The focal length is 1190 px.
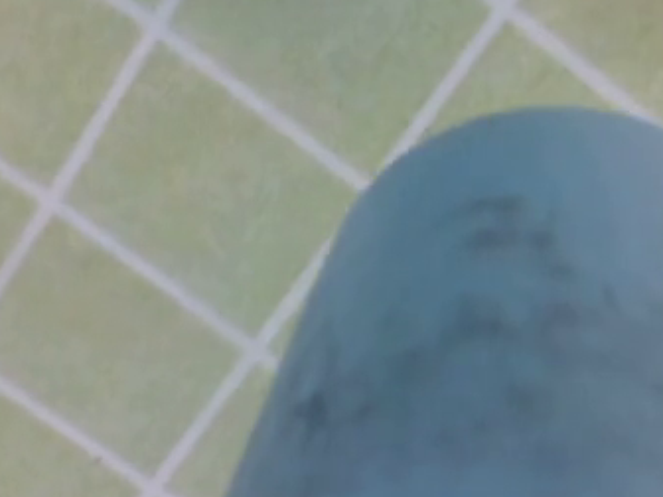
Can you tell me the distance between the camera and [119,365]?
260 mm

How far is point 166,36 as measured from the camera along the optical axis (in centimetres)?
23.6

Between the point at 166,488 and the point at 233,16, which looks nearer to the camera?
the point at 233,16

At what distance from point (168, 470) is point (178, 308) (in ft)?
0.127

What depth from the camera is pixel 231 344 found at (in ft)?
0.831

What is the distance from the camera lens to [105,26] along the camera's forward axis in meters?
0.238

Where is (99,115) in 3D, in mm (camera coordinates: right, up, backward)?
(-45, 26, -243)

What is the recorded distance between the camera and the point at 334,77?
0.233 meters

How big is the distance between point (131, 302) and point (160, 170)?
1.17 inches

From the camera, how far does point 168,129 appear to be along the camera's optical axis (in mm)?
241

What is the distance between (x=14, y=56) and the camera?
9.56 inches

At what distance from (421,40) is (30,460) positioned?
5.04 inches

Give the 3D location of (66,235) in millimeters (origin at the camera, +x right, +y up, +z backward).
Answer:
(-54, 2, -253)

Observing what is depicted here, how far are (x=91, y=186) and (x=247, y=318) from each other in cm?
4.0

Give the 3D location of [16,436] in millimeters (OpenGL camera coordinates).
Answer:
(-69, -42, -270)

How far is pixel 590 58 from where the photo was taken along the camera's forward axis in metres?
0.222

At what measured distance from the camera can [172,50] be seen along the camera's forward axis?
0.776 feet

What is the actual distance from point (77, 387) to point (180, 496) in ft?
0.108

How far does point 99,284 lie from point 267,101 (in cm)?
5.4
